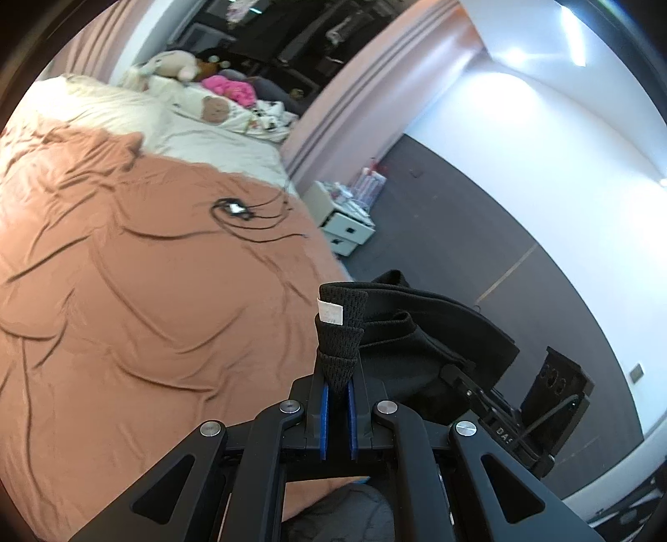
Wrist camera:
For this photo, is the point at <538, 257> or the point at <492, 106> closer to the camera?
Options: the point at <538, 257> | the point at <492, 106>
the point at <538, 257>
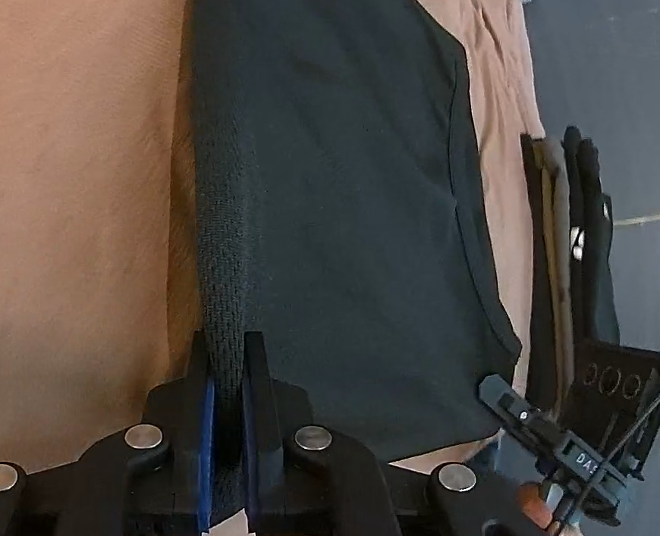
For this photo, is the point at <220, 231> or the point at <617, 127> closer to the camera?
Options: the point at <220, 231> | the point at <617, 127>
the point at <220, 231>
